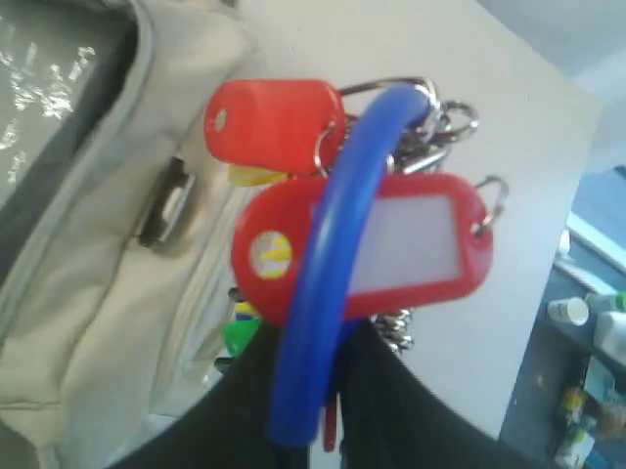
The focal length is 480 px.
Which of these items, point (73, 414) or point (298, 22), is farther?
point (298, 22)

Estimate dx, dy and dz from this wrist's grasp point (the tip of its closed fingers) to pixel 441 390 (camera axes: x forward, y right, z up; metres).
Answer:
(0.355, 0.126, -0.138)

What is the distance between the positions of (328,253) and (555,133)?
0.62 metres

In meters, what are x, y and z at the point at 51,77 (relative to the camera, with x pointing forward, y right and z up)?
(0.327, -0.175, 0.092)

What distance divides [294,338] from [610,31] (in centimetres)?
71.8

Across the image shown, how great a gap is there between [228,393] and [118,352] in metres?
0.17

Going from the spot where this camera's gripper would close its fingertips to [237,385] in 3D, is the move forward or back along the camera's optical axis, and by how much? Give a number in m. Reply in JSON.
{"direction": "back", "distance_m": 0.039}

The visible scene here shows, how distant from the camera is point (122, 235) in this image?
248mm

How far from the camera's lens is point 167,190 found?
250mm

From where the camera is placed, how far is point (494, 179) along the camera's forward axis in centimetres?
54.4

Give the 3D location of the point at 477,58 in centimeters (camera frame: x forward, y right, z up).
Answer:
(57.8, 19.8, 18.7)

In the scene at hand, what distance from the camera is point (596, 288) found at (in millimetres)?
1693

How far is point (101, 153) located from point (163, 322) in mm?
91

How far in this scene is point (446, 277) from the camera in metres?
0.09

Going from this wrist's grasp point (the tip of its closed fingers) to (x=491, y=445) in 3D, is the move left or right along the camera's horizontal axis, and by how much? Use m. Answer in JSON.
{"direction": "right", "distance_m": 0.022}

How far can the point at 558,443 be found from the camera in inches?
59.34

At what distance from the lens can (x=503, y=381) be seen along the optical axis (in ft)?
1.65

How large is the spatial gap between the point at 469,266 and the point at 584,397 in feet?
5.76

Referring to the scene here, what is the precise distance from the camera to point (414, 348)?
47.2cm

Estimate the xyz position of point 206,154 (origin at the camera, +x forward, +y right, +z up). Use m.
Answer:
(0.270, -0.058, 0.034)

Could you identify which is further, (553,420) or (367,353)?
(553,420)

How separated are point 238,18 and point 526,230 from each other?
0.39 metres

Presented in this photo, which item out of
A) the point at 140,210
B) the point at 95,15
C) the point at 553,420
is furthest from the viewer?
the point at 553,420

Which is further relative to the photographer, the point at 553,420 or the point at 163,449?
the point at 553,420

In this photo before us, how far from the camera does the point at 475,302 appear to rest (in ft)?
1.67

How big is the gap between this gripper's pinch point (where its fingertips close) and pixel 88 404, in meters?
0.15

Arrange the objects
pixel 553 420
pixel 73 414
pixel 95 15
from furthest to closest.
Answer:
pixel 553 420
pixel 95 15
pixel 73 414
